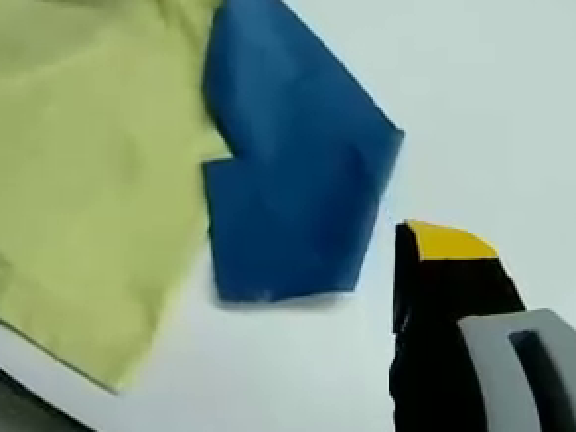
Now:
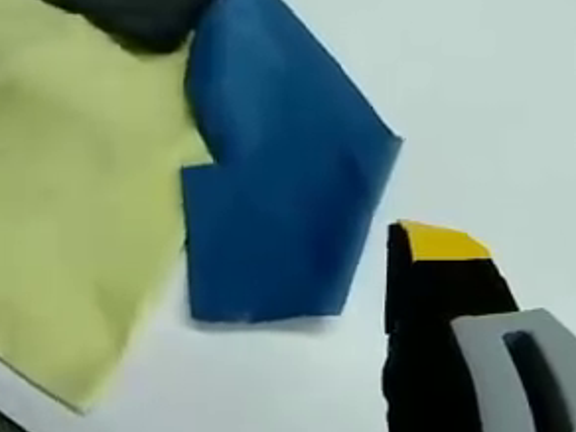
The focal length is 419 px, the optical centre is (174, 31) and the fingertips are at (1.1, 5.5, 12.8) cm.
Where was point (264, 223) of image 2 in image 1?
[280, 211]
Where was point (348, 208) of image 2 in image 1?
[356, 198]
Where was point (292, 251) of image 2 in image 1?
[307, 235]
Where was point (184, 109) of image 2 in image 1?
[202, 108]
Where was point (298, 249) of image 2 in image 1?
[313, 234]
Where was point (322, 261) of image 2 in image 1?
[335, 243]
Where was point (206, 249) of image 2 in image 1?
[228, 236]
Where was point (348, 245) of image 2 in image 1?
[358, 231]
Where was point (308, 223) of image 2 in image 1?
[321, 211]
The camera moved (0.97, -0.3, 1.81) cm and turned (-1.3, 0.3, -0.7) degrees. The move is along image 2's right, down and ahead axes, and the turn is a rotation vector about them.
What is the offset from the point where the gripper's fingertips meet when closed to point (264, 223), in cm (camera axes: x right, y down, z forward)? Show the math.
In image 1: (280, 211)
Lens distortion: large, but it has little effect on this depth
Without the rotation = (280, 211) rotated by (1.3, -0.3, 0.7) degrees = (275, 201)
Parallax in y = 201 - 223 = -22 px
Pixels from centre = 201 - 31 = 170 px
Depth = (focal length · move down - pixels from centre · move ahead) / parallax = (419 · (-0.3) - 170 · 1.81) / (-22) = (-125.7 - 307.7) / (-22) = -433.4 / (-22) = 19.7 cm
Right of the camera ≈ 4.6 cm
Down from the camera ≈ 9.9 cm
From the fingertips = (right, down, depth) - fingertips = (4.6, 9.9, 19.7) - (1.1, 5.5, 12.8) = (3.5, 4.4, 6.9) cm
Between the fingers? no
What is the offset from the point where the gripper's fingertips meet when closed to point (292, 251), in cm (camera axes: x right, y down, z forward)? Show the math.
In image 1: (307, 235)
Lens distortion: too large to triangulate
Estimated depth ≈ 17.5 cm
Right of the camera ≈ 5.7 cm
Down from the camera ≈ 10.5 cm
From the fingertips = (right, down, depth) - fingertips = (5.7, 10.5, 17.5) - (1.1, 5.5, 12.8) = (4.6, 5.0, 4.7) cm
Between the fingers? no
